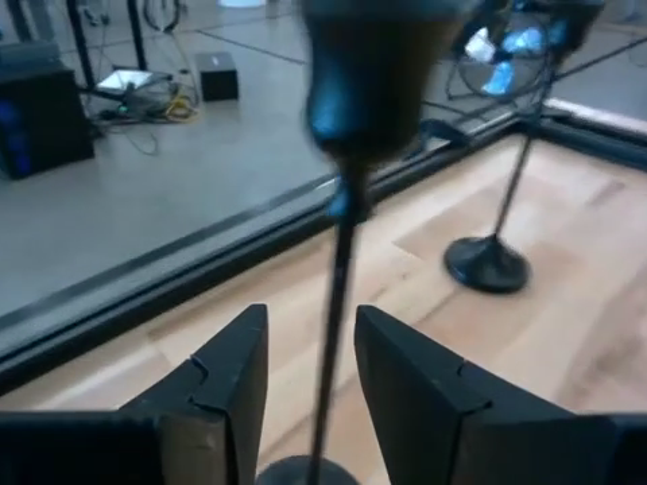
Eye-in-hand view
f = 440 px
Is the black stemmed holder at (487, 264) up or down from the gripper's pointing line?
It's down in the gripper's frame.
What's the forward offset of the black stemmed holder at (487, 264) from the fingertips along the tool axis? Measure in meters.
Still 0.238 m.
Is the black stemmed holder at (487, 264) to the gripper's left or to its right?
Right, that's it.
